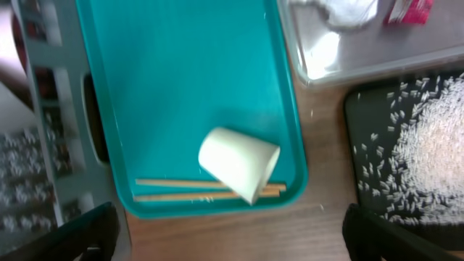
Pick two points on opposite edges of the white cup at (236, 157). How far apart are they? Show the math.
True span ≈ 6.3 cm
Edge pixels: (224, 184), (247, 136)
Span in pixels = sqrt((247 - 224)^2 + (184 - 136)^2) = 53 px
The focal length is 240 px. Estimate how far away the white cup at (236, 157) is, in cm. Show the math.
Distance = focal length * true span / span in pixels = 240 * 6.3 / 53 = 28.5 cm
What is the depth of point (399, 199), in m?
0.28
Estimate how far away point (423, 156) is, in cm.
26.6
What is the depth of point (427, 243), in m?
0.06
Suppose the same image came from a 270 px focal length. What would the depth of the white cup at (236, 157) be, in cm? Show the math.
Distance = focal length * true span / span in pixels = 270 * 6.3 / 53 = 32.1 cm
